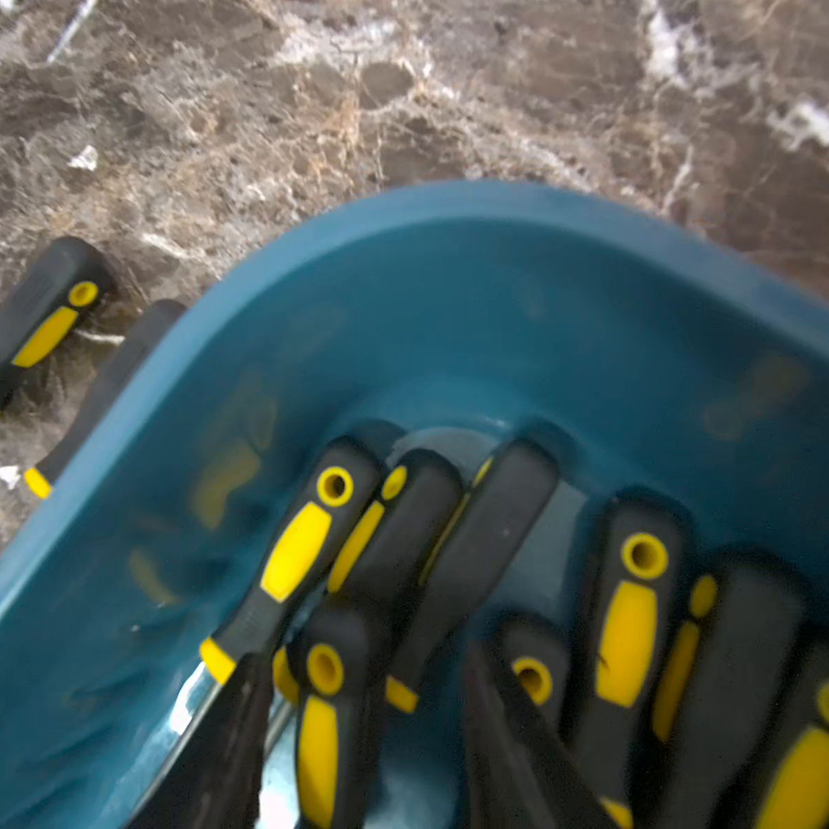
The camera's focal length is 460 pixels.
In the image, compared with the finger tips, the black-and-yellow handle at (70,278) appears higher.
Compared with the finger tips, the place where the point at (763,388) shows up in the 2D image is higher.
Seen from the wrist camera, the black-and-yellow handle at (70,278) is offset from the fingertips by 8.6 cm to the left.
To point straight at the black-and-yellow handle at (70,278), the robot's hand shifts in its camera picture up.
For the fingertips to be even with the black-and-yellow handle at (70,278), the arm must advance 7.2 cm.
